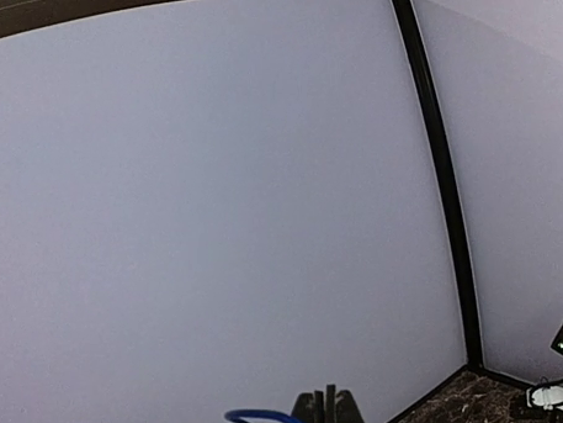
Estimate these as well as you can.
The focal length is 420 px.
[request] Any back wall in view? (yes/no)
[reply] yes
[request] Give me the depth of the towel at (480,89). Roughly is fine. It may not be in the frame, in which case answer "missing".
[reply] missing
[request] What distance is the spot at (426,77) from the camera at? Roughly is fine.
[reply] 0.86 metres
